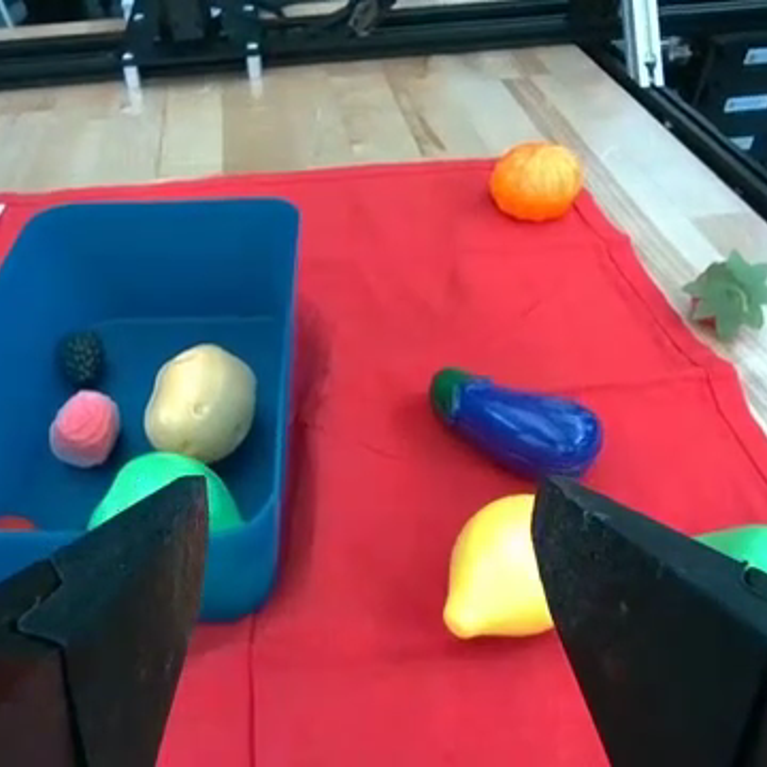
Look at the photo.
Is pulling the purple eggplant seen at (531, 429) to the left in the photo a way to move it away from the tan potato seen at (201, 408)? no
A tool is carried from the purple eggplant seen at (531, 429) straight over to the tan potato seen at (201, 408). Does it head left or right in the picture? left
